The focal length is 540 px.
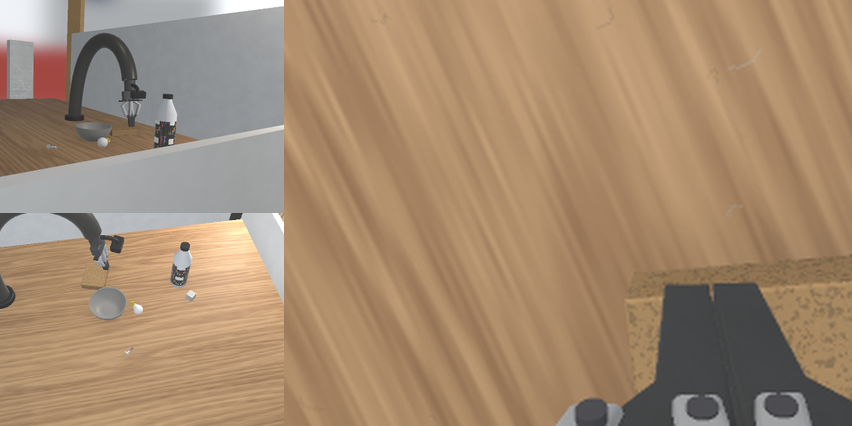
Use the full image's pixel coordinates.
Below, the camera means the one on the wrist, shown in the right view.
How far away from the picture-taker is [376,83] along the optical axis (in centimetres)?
16.2

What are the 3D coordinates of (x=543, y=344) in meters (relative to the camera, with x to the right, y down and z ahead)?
(-0.006, 0.038, 0.165)

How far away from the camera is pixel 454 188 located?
6.40 inches

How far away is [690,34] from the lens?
0.139 meters

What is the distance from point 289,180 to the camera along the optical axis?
174 mm

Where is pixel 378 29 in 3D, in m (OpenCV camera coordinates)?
(-0.052, -0.052, 0.159)

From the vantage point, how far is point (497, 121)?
156 millimetres

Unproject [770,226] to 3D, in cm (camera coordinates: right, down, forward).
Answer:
(5.7, 0.4, 14.3)

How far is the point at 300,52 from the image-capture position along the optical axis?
0.165 metres

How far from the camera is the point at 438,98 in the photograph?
0.159 m

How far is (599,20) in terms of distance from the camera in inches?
5.67

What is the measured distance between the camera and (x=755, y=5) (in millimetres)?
134
